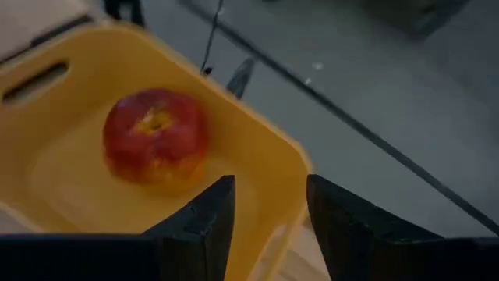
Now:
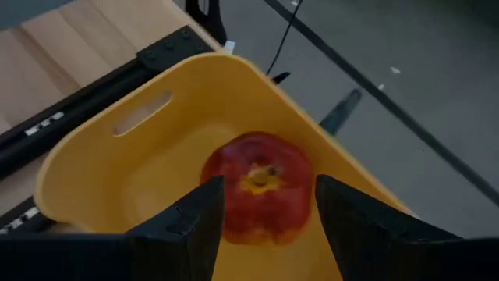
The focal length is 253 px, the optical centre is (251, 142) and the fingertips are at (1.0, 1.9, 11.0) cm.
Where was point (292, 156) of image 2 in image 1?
[182, 101]
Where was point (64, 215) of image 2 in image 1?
out of view
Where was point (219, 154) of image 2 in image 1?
[115, 107]
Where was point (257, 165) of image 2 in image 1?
[152, 111]
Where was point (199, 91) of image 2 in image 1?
[98, 65]
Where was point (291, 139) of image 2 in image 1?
[188, 96]
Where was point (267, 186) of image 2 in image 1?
[161, 127]
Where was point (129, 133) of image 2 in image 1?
[26, 105]
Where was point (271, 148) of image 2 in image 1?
[163, 97]
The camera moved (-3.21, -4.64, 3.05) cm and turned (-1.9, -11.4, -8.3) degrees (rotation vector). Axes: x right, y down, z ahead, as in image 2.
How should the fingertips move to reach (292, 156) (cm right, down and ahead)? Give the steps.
Match in image 1: (182, 101)
Lens distortion: small
With the camera's turn undone = (182, 101) rotated by (1.9, 11.4, 8.3) degrees = (241, 88)
Disparity in y = 88 − 156 = -68 px
Pixels from centre = 88 − 142 = -54 px
Depth = (focal length × move down − pixels from centre × move ahead) ÷ disparity = (253 × (-4.64) − (-54) × 3.05) ÷ (-68) = (-1173.92 − (-164.7)) ÷ (-68) = -1009.22 ÷ (-68) = 14.8 cm
Right of the camera = (x − centre x) × depth ÷ focal length = (292 − 251) × 14.8 ÷ 253 = 2.4 cm
Down from the camera = (y − centre y) × depth ÷ focal length = (156 − 142) × 14.8 ÷ 253 = 0.8 cm
From the fingertips = (right, down, depth) − fingertips = (2.4, 0.8, 14.8) − (1.0, 1.9, 11.0) = (1.4, -1.1, 3.8) cm
Between the fingers? no
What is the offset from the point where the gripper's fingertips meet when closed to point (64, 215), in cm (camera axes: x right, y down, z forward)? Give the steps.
Match in image 1: out of view, so can't triangulate
Depth by eye ≈ 13.4 cm
Right of the camera = (x − centre x) × depth ÷ focal length = (64 − 251) × 13.4 ÷ 253 = -9.9 cm
Down from the camera = (y − centre y) × depth ÷ focal length = (215 − 142) × 13.4 ÷ 253 = 3.9 cm
From the fingertips = (right, down, depth) − fingertips = (-9.9, 3.9, 13.4) − (1.0, 1.9, 11.0) = (-10.9, 2.0, 2.4) cm
Between the fingers? no
